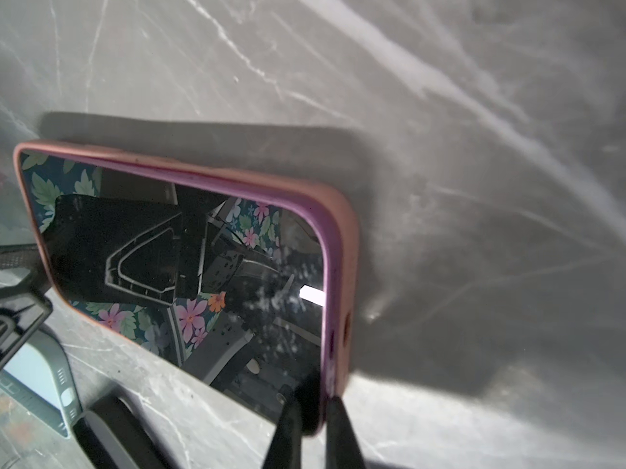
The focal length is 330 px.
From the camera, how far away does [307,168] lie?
0.292ft

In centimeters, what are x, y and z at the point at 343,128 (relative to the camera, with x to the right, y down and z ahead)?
(0.8, -2.5, 8.1)

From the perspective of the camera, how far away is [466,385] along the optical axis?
0.292 ft

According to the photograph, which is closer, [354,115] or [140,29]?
[354,115]

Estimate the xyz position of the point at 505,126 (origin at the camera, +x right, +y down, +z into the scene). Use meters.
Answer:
(0.039, -0.021, 0.067)

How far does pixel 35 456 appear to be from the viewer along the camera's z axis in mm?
315

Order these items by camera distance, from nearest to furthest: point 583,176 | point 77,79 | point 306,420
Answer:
point 583,176 < point 306,420 < point 77,79

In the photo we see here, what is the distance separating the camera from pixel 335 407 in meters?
0.087

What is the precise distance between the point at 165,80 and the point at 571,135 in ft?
0.351

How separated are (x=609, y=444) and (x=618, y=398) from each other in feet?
0.041

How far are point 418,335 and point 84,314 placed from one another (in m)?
0.143

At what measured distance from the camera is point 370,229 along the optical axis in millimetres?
87

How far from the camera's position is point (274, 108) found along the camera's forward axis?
3.45 inches

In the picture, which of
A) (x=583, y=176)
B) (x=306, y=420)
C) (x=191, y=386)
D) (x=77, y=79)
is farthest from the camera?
(x=191, y=386)

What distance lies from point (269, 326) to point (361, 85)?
2.59 inches

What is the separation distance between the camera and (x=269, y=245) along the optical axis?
86 mm

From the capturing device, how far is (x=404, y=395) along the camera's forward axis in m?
0.099

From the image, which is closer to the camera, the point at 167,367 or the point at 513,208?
the point at 513,208

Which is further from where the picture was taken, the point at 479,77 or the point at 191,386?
the point at 191,386

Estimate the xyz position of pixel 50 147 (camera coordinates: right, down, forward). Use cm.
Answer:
(-9.8, -3.1, 12.0)

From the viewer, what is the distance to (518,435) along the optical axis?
0.286 ft

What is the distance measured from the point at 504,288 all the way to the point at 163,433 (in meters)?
0.186

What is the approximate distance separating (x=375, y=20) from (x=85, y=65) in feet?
0.349
